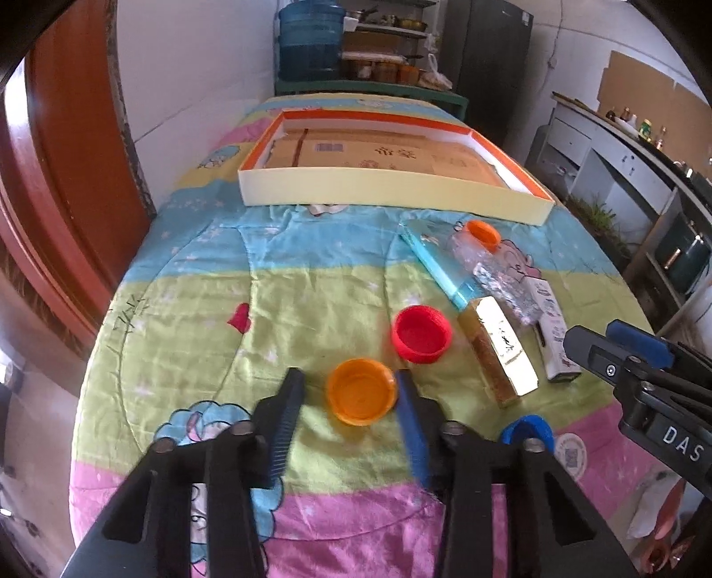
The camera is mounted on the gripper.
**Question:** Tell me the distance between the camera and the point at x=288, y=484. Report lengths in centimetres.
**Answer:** The point at x=288, y=484 has a depth from the camera of 9.5 centimeters.

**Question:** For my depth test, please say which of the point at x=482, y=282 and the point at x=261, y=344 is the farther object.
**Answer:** Of the point at x=482, y=282 and the point at x=261, y=344, the one farther from the camera is the point at x=482, y=282.

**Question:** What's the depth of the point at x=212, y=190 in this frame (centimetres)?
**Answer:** The range from the camera to the point at x=212, y=190 is 22.5 centimeters.

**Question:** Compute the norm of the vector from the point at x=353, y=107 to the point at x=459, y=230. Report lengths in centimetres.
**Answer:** A straight line from the point at x=353, y=107 to the point at x=459, y=230 would be 47.3 centimeters long.

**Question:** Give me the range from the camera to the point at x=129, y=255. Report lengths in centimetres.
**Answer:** The point at x=129, y=255 has a depth from the camera of 17.2 centimeters.

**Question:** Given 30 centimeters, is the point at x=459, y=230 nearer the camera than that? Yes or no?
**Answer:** yes

